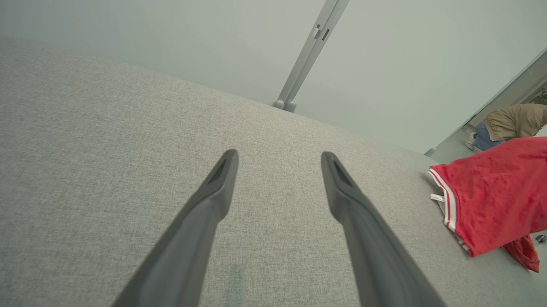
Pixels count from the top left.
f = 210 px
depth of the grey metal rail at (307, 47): 61.8 centimeters
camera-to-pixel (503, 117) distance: 217.0 centimeters
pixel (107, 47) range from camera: 51.6 centimeters
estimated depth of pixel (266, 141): 28.8 centimeters
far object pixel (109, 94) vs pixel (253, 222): pixel (109, 94)
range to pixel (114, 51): 52.8 centimeters
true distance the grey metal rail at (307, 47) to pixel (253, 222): 57.4 centimeters
